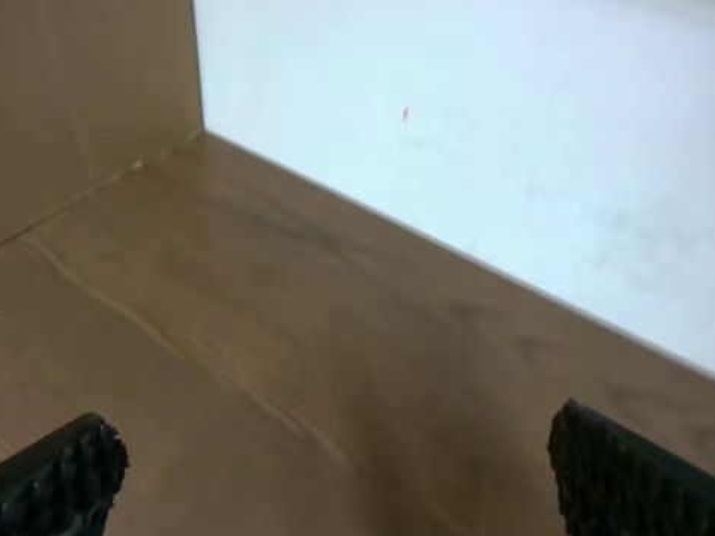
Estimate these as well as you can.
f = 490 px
Is it the spot at x=308, y=141 or the spot at x=356, y=352 that's closer to the camera?
spot at x=356, y=352
Estimate the distance that separates the spot at x=356, y=352 and the spot at x=637, y=428. Report lengths in centimeters. No need to be exact.
32
What's the as-the-crow-flies distance from the spot at x=555, y=374 to the spot at x=537, y=113 (centimeters)? No need to be exact.
30
What's the depth of the spot at x=637, y=428 in this frame (centimeters)? No need to be exact.
55
